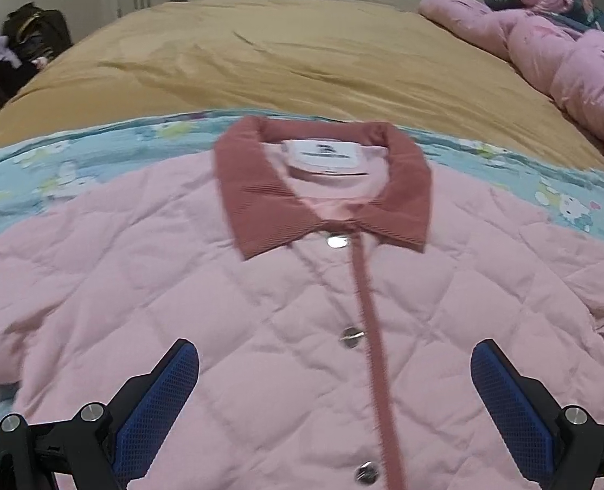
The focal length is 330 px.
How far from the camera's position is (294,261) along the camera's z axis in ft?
0.896

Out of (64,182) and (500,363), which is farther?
(64,182)

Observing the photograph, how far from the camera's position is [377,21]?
98.2cm

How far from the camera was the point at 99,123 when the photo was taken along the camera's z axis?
43.8cm

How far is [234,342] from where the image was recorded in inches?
8.98

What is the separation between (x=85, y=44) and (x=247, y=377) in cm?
116.3

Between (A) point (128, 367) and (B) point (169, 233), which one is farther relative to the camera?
(B) point (169, 233)

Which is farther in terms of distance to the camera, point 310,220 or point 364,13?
point 364,13

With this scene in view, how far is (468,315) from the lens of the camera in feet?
0.797

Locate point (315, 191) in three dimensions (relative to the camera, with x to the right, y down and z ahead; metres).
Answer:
(0.014, -0.054, 0.336)

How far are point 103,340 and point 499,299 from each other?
32.5 centimetres

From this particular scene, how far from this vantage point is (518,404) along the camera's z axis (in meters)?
0.068

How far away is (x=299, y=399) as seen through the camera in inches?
8.00

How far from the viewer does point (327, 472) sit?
0.557 ft

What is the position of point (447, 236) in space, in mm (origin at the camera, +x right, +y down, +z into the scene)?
(137, -8, 295)

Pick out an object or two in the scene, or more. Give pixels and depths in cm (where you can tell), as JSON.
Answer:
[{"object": "pink quilted jacket", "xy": [278, 308], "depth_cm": 24.7}, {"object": "darker pink collar", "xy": [322, 184], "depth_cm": 34.4}, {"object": "blue cartoon-print sheet", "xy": [8, 178]}, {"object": "tan cover", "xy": [306, 53], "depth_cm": 64.9}]

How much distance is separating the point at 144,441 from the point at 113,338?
7.06 inches

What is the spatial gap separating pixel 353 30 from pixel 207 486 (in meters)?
1.083
